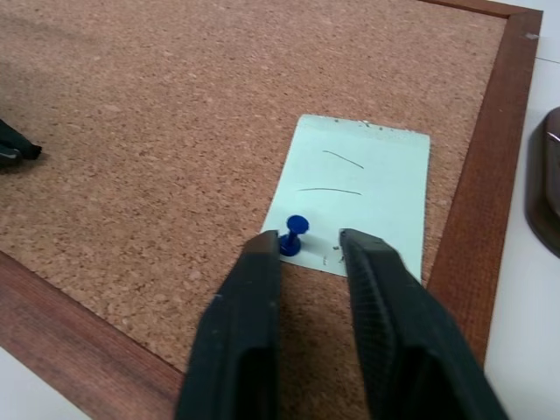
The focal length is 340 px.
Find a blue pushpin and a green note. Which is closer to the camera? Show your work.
Blue pushpin: pixel (296, 233), depth ~ 9.8 cm
Green note: pixel (367, 188), depth ~ 12.0 cm
Comparison: 9.8 < 12.0
Closer to the camera: blue pushpin
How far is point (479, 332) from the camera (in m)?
0.088
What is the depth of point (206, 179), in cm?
12.3
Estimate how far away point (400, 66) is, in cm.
17.3
